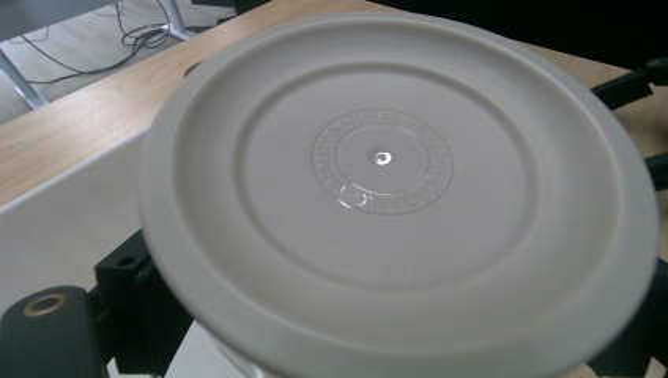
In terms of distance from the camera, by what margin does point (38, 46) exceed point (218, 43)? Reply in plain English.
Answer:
About 50.4 inches further away.
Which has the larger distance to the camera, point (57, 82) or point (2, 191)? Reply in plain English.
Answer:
Probably point (57, 82).
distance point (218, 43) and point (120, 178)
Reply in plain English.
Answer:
~11.7 inches
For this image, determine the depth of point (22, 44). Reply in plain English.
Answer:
66.6 inches from the camera.
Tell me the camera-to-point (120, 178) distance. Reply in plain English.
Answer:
Roughly 6.0 inches from the viewpoint.
